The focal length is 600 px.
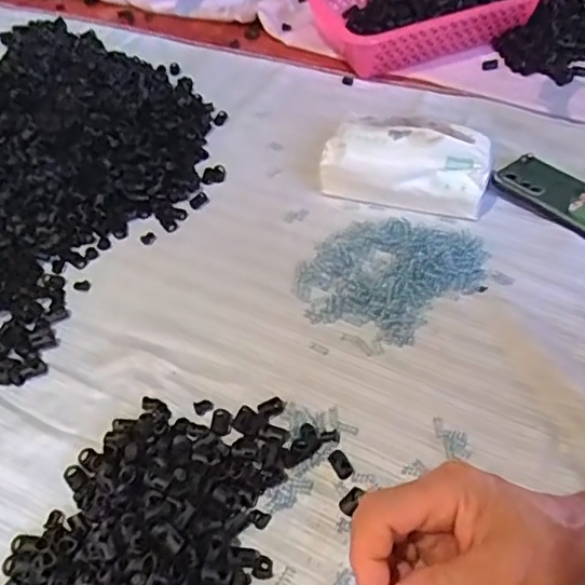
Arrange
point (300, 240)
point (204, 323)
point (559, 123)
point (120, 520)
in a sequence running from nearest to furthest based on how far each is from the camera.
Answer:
point (120, 520) < point (204, 323) < point (300, 240) < point (559, 123)

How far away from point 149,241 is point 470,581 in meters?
0.462

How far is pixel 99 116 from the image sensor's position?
0.682m

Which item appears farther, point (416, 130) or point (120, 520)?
point (416, 130)

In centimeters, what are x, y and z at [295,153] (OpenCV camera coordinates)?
(0.3, -15.8, 69.2)

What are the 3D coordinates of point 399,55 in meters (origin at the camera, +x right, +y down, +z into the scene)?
(0.138, -0.302, 0.773)

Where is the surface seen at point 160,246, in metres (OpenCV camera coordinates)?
(-0.133, -0.046, 0.613)

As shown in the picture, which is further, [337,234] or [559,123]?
[559,123]

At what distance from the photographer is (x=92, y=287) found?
0.582 metres

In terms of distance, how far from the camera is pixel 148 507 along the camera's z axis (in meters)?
0.404

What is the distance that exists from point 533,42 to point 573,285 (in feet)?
1.381

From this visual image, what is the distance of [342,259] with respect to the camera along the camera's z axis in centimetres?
57.7

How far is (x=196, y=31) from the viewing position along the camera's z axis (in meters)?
0.909

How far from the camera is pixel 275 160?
27.02 inches

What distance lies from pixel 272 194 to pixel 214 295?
15.1cm

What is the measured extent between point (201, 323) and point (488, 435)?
0.261m

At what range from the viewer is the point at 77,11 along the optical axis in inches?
38.10

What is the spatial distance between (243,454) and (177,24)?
0.725 metres

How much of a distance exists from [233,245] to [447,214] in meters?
0.218

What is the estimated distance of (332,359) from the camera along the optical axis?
507mm

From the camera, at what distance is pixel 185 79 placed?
788 mm

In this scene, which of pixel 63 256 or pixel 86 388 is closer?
pixel 86 388

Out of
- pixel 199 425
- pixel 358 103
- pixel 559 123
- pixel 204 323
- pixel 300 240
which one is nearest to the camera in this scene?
pixel 199 425
